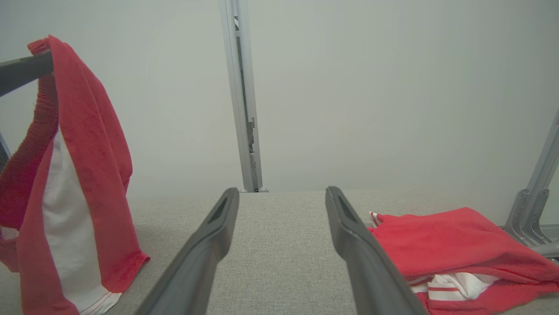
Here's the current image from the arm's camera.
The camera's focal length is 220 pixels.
Distance from the spot at pixel (396, 176) to the spot at pixel (313, 59)?
a. 494 millimeters
b. 711 millimeters
Answer:
a. 494 millimeters
What is the true 3D distance from the spot at pixel (425, 256) to the spot at pixel (157, 122)?
a. 1525 millimeters
b. 5492 millimeters
c. 804 millimeters
d. 2894 millimeters
Answer:
c. 804 millimeters
From the spot at pixel (200, 48), how far is the spot at pixel (165, 201)?
a. 225 millimeters
b. 110 millimeters
c. 464 millimeters
d. 955 millimeters
Answer:
c. 464 millimeters
What depth would a depth sensor at the camera report for the spot at pixel (165, 201)?
a. 481 millimeters
b. 277 millimeters
c. 834 millimeters
Answer:
a. 481 millimeters
I wonder if the spot at pixel (157, 122) is further away from the camera than the spot at pixel (425, 256).
a. Yes
b. No
Answer:
a. Yes
